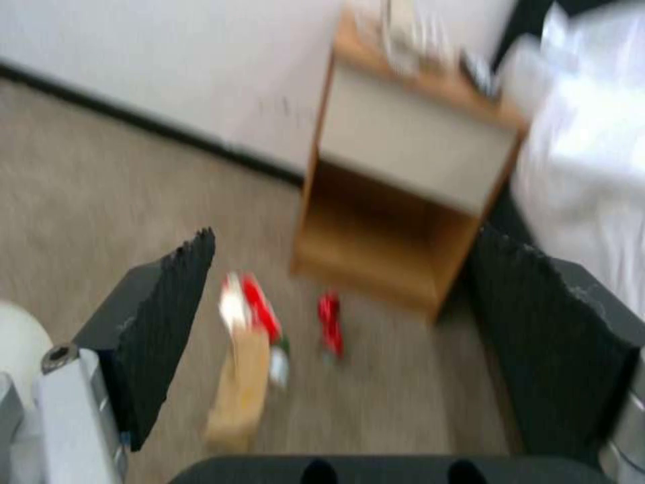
Q1. does point (62, 271) sit further than 300 millimeters away from the lens
Options: No | Yes
A1. Yes

Q2. Which one is more distant from the lens: point (507, 429) or point (377, 113)?
Options: point (507, 429) | point (377, 113)
A2. point (507, 429)

Q3. Which is at a greater distance from the camera, point (201, 127) or point (40, 265)?
Options: point (40, 265) | point (201, 127)
A3. point (201, 127)

Q4. What depth would a depth sensor at the camera report for point (459, 419)?
Options: 3775 millimeters | 1248 millimeters | 718 millimeters | 2170 millimeters
A4. 718 millimeters

Q5. Quick one: depth of point (52, 280)?
Options: 657 millimeters | 1299 millimeters
A5. 657 millimeters

Q6. For the log: distance between point (201, 127) and point (40, 265)?
Options: 834 millimeters | 496 millimeters
A6. 496 millimeters

Q7. What's the spatial distance between point (377, 113) and point (62, 271)?
Options: 320 millimeters | 468 millimeters | 219 millimeters | 685 millimeters
A7. 685 millimeters

Q8. Please give distance of point (459, 419) from point (52, 280).
Options: 477 millimeters | 885 millimeters
A8. 885 millimeters

